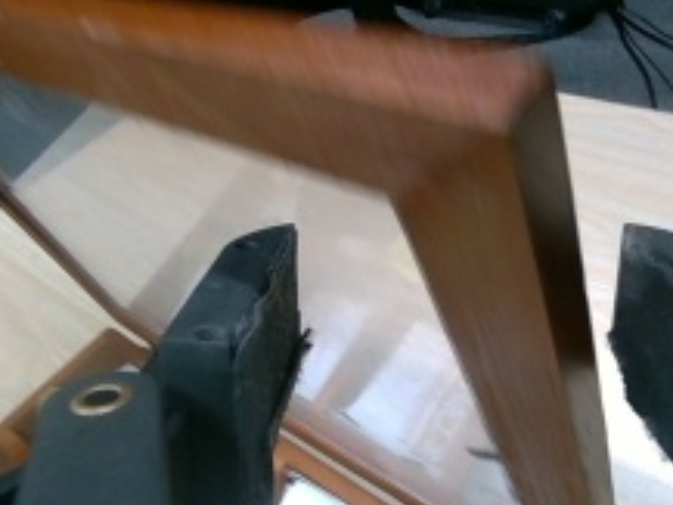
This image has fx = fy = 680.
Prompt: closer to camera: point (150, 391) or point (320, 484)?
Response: point (150, 391)

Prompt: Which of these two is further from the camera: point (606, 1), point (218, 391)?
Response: point (606, 1)

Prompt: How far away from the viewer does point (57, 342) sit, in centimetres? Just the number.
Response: 42.8

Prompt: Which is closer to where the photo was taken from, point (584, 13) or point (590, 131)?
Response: point (590, 131)

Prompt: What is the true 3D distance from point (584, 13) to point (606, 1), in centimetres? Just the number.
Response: 9.2

